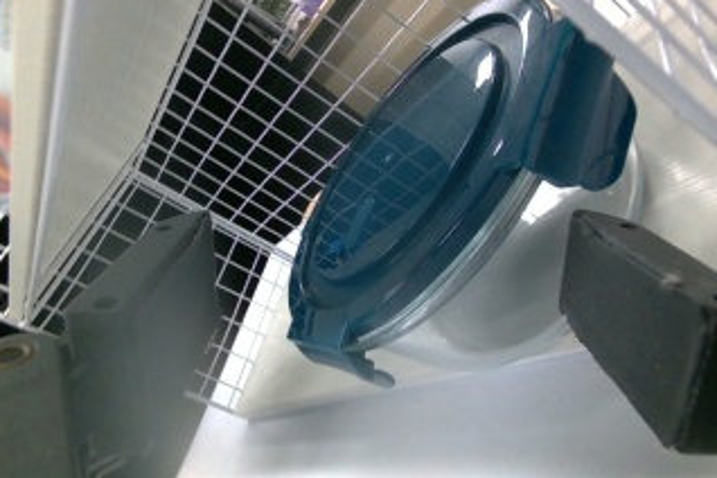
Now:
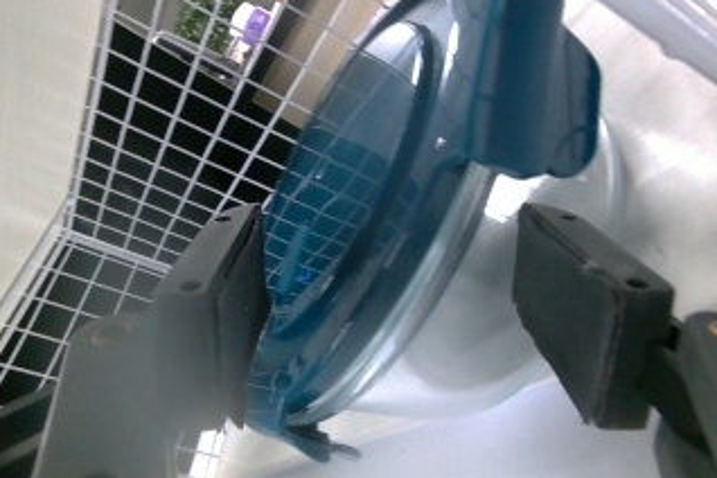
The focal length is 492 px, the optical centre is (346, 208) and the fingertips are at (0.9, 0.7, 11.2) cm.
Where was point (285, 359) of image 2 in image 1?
[344, 301]
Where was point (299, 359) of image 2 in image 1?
[357, 303]
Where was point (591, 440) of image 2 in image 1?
[586, 402]
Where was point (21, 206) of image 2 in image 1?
[105, 144]
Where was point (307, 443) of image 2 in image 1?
[360, 362]
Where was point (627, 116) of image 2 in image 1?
[658, 145]
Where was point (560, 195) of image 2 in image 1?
[589, 203]
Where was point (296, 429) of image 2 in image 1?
[348, 354]
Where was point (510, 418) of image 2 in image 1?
[513, 381]
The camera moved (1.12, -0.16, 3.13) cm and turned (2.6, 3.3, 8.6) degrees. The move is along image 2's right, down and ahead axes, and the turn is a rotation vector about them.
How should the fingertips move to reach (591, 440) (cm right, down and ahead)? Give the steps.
In image 1: (586, 402)
Lens distortion: small
Without the rotation = (586, 402) rotated by (-2.6, -3.3, -8.6) degrees = (583, 386)
Parallax in y = 386 - 440 = -54 px
Pixels from centre = 386 - 208 = 178 px
Depth = (focal length · move down - pixels from centre · move ahead) / parallax = (492 · (-0.16) - 178 · 3.13) / (-54) = (-78.72 - 557.14) / (-54) = -635.86 / (-54) = 11.8 cm
Right of the camera = (x - centre x) · depth / focal length = (591 - 346) · 11.8 / 492 = 5.9 cm
Down from the camera = (y - centre y) · depth / focal length = (440 - 208) · 11.8 / 492 = 5.6 cm
From the fingertips = (right, down, depth) - fingertips = (5.9, 5.6, 11.8) - (0.9, 0.7, 11.2) = (5.0, 4.9, 0.6) cm
Is that point where the fingertips would close? no
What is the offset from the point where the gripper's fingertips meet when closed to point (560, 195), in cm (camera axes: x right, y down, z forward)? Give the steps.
In image 1: (589, 203)
Lens distortion: small
Without the rotation = (589, 203) rotated by (-2.6, -3.3, -8.6) degrees = (553, 192)
Parallax in x = 553 - 560 = -7 px, too small to triangulate
Depth by eye ≈ 13.8 cm
Right of the camera = (x - centre x) · depth / focal length = (560 - 346) · 13.8 / 492 = 6.0 cm
Down from the camera = (y - centre y) · depth / focal length = (195 - 208) · 13.8 / 492 = -0.4 cm
From the fingertips = (right, down, depth) - fingertips = (6.0, -0.4, 13.8) - (0.9, 0.7, 11.2) = (5.1, -1.1, 2.6) cm
Is that point where the fingertips would close? no
